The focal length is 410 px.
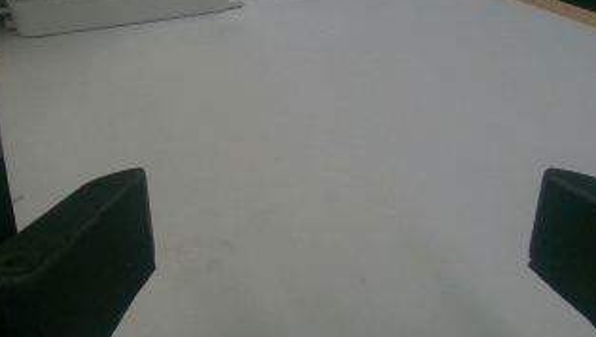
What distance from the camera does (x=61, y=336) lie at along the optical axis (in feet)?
0.20

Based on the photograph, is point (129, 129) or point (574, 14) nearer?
point (129, 129)

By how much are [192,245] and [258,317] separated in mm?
51

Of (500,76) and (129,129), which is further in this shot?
(500,76)

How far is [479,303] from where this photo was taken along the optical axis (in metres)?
0.18

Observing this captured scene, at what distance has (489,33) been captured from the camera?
0.40 m

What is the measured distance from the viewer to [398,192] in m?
0.23

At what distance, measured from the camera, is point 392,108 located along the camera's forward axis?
297mm

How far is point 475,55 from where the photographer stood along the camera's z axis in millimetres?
360

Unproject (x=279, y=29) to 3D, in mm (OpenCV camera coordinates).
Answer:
(-18, -135, 394)

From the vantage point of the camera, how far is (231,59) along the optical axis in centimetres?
34.7

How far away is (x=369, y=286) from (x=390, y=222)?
42mm

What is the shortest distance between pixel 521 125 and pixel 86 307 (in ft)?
0.96

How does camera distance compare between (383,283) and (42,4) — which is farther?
(42,4)

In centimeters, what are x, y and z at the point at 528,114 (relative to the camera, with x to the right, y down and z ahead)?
(16.6, -3.9, 29.4)

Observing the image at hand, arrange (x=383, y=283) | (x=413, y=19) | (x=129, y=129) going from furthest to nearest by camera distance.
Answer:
(x=413, y=19)
(x=129, y=129)
(x=383, y=283)

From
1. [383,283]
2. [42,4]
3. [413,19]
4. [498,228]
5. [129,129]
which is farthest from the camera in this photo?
[413,19]

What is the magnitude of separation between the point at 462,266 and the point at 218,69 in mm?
236

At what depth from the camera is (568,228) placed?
0.08 metres

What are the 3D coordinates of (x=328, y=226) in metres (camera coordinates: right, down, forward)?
(0.016, 0.030, 0.215)

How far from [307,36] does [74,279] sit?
13.83 inches

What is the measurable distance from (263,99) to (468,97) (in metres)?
0.15

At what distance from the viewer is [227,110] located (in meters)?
0.29
